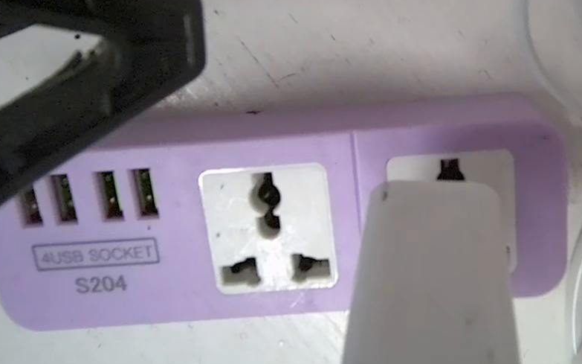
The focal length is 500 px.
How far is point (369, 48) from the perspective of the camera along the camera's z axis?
151 mm

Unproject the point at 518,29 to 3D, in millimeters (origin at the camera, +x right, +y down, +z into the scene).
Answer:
(68, -43, 137)

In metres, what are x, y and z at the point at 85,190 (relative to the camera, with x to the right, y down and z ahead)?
(-0.050, 0.001, 0.151)

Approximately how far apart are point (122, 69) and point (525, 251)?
101 millimetres

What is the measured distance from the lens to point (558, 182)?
0.117m

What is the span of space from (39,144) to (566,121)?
134 mm

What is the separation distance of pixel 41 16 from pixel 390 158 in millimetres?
78

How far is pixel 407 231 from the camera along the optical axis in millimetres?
90

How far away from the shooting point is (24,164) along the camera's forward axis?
0.087 meters

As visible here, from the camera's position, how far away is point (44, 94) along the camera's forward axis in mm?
87

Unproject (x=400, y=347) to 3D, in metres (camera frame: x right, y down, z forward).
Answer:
(0.017, 0.023, 0.076)

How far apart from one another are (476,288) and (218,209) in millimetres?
81

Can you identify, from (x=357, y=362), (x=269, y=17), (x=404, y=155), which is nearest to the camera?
(x=357, y=362)

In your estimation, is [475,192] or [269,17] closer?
[475,192]

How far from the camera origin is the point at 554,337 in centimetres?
16.6

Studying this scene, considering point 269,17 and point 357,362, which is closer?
point 357,362

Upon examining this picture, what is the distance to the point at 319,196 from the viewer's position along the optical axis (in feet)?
0.445

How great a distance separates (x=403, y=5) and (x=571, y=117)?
2.45 inches

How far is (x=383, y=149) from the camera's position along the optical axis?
127 millimetres

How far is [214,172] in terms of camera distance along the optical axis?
5.56 inches

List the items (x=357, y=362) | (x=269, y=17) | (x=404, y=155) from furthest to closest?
1. (x=269, y=17)
2. (x=404, y=155)
3. (x=357, y=362)

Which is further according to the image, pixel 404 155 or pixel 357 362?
pixel 404 155
